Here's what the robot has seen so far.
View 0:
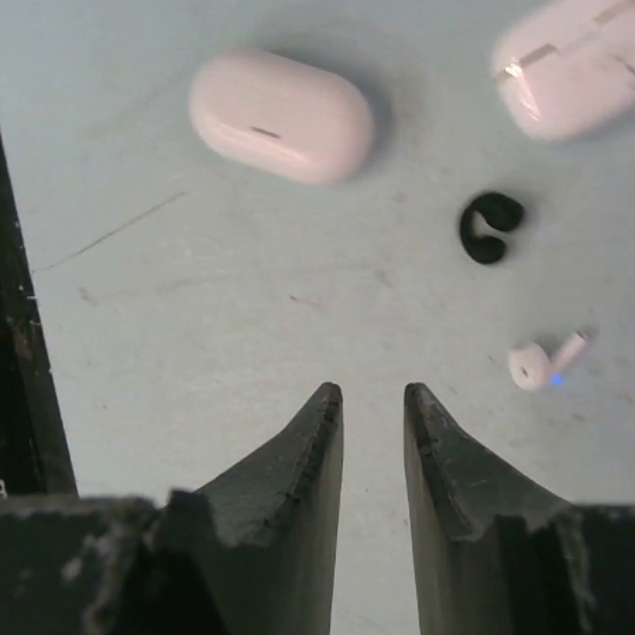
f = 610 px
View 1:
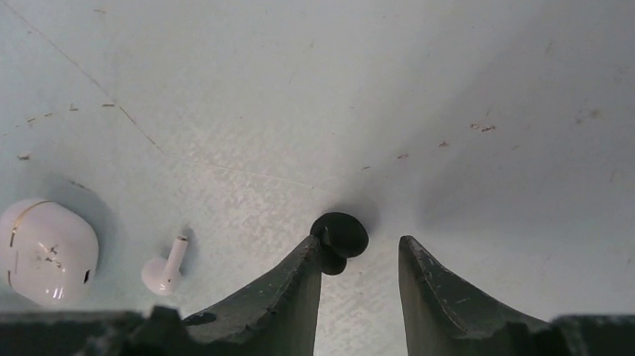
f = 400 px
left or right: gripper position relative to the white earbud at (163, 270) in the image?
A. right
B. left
A
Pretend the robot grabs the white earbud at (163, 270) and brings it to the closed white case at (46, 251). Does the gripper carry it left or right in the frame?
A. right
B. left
B
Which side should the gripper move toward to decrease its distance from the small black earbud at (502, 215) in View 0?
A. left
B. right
B
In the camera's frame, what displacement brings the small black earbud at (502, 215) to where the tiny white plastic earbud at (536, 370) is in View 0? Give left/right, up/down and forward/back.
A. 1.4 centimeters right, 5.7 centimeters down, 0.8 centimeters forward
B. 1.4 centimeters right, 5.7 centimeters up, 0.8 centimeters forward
A
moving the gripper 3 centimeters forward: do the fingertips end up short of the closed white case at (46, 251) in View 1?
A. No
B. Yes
A
